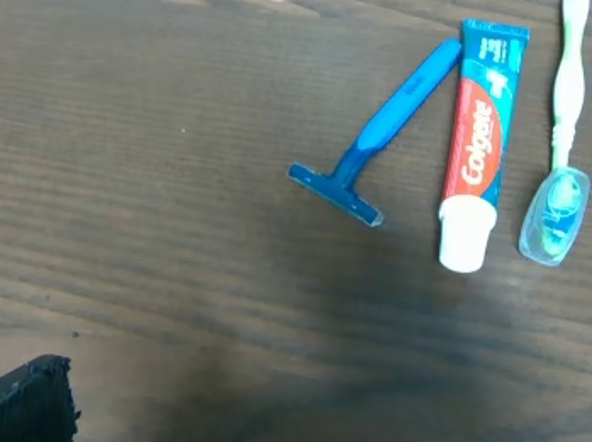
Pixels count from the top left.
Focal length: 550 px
TCP aim correction toward the toothpaste tube near column 496, row 41 (inches; count left and up as positive): -3.4, 0.7
the blue ridged handle near column 394, row 116 left or right of hand: right
measured depth of the blue ridged handle near column 394, row 116 (inches): 9.4
